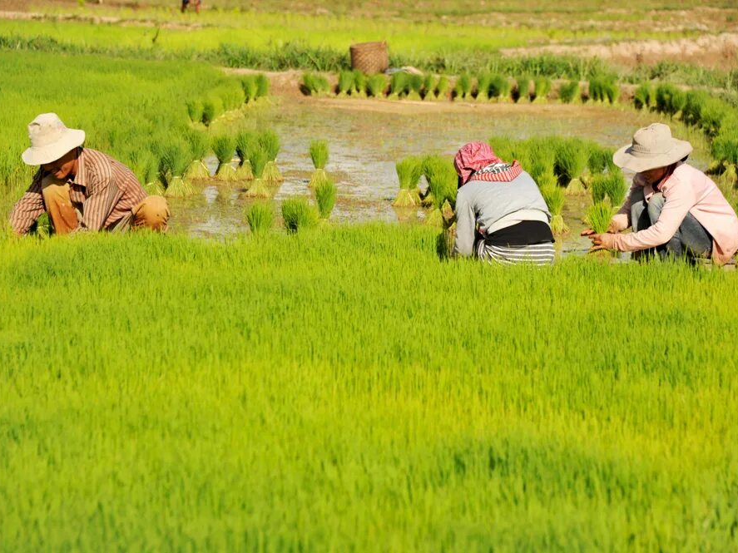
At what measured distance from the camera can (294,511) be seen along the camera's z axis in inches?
206

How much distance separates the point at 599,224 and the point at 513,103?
19380 mm

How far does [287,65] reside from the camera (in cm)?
3612

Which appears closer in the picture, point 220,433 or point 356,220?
point 220,433

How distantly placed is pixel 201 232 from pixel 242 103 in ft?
44.6

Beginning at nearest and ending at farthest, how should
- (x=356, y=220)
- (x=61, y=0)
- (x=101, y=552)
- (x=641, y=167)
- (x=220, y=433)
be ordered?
(x=101, y=552)
(x=220, y=433)
(x=641, y=167)
(x=356, y=220)
(x=61, y=0)

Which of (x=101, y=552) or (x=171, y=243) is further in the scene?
(x=171, y=243)

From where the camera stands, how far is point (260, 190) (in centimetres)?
1703

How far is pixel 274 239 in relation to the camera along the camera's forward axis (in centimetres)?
1173

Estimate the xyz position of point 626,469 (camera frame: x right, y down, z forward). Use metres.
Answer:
(0.68, 0.51, 5.66)

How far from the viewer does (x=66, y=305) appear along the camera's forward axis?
8734mm

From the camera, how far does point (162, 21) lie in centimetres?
4978

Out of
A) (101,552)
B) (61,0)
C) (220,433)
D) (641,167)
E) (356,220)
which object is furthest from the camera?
(61,0)

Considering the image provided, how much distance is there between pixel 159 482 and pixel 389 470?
60cm

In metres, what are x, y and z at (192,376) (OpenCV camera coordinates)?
(-0.59, 0.33, 7.21)

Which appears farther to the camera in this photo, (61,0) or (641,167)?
(61,0)

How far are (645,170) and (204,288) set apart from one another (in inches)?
87.1

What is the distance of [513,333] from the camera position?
824 cm

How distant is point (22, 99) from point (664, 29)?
48.6 meters

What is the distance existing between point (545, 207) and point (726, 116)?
12.9 m

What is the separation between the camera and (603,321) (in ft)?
28.4

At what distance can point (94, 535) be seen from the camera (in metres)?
4.95

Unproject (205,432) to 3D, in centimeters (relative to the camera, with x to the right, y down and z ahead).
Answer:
(-47, 45, 618)
